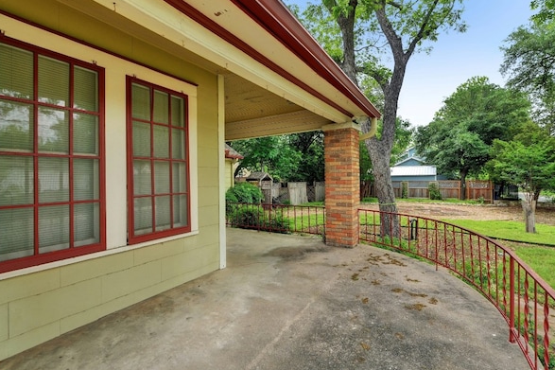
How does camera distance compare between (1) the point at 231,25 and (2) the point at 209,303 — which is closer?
(1) the point at 231,25

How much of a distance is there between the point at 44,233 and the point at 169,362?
53.5 inches

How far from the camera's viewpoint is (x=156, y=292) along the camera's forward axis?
2.82m

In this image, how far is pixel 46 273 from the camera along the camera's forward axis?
6.61ft

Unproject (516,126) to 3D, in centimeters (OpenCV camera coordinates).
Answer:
(1423, -350, 1536)

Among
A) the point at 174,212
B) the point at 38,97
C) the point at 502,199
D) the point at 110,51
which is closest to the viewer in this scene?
the point at 38,97

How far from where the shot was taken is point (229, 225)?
7.21m

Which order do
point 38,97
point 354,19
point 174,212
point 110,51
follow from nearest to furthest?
point 38,97
point 110,51
point 174,212
point 354,19

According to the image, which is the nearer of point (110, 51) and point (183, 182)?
point (110, 51)

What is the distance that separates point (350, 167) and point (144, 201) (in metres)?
3.43

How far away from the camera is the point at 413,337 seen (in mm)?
2101

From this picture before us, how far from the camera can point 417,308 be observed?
2.57 metres

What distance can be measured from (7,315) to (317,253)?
366cm

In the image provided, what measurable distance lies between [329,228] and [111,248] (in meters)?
3.61

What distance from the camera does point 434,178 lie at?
2481cm

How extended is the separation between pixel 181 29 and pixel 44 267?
202 centimetres

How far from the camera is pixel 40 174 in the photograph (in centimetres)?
200

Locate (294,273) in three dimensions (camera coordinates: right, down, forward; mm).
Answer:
(228, 1161, 3469)

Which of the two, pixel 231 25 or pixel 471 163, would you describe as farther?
pixel 471 163

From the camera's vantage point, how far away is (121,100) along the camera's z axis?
246cm

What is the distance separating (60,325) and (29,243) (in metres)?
0.71

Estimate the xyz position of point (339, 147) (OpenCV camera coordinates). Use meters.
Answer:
(1.17, -0.71, 4.88)

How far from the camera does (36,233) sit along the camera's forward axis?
6.50 feet
